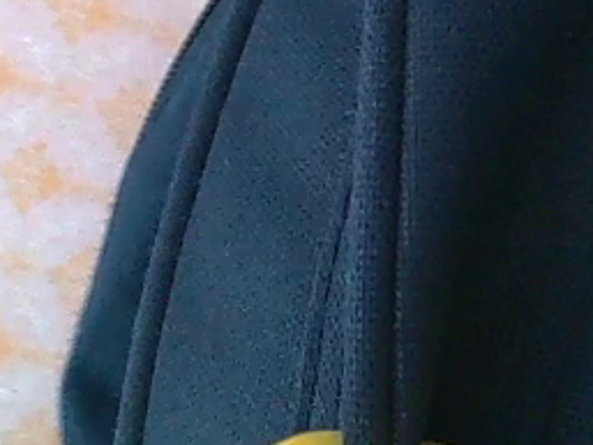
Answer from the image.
From the camera, how far is point x=587, y=240? Tell me briefly.
Answer:
0.092m from the camera.
From the camera, how far is point x=453, y=238? Tell me briefly.
Answer:
0.087m from the camera.
From the camera, how far is point x=381, y=310? Tell me briefly.
Answer:
0.082m from the camera.
